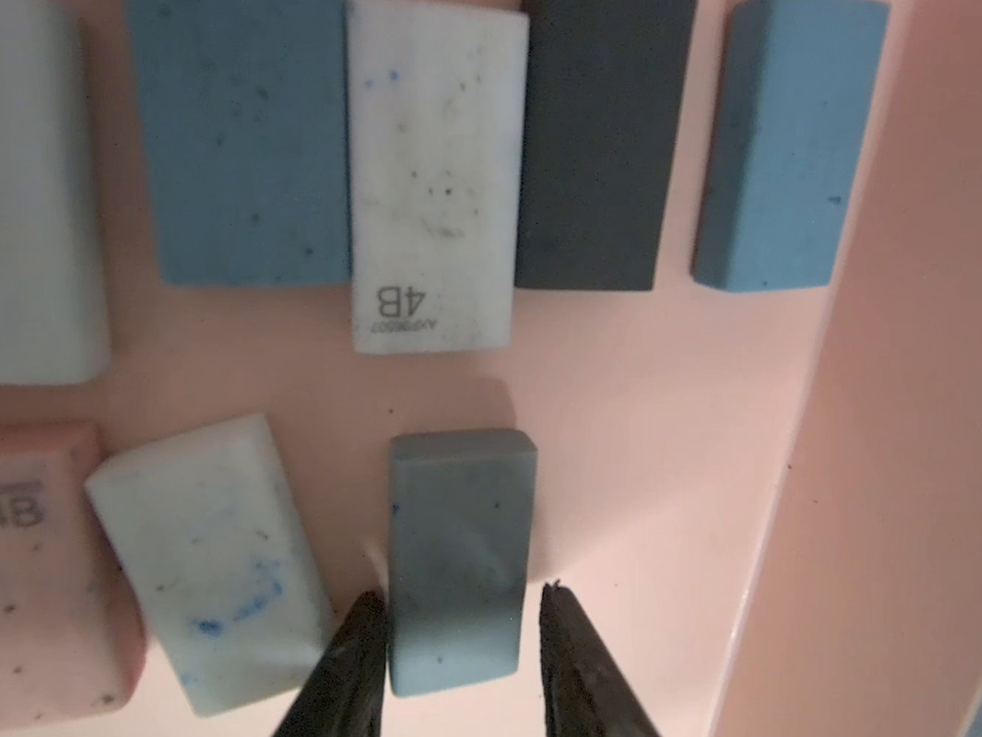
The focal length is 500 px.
### If a divider were set up midway between the grey eraser at (458, 526) and the white eraser at (210, 556), which compartment would the grey eraser at (458, 526) end up in, from the camera's view: left or right?
Right.

### If the goal is to get the white eraser at (210, 556) farther from the photo's vertical midline, should I tap its left or right side?
Right.

